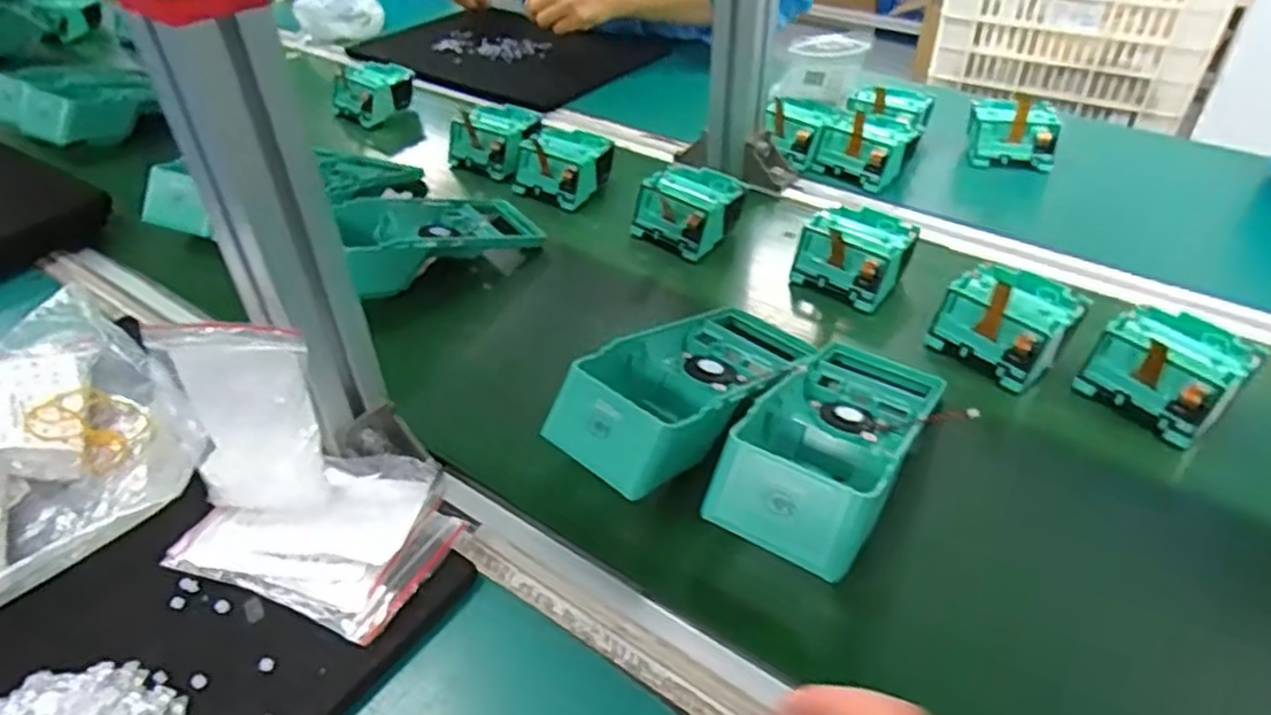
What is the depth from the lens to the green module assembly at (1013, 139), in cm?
73.7
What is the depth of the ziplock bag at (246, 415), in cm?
38.6
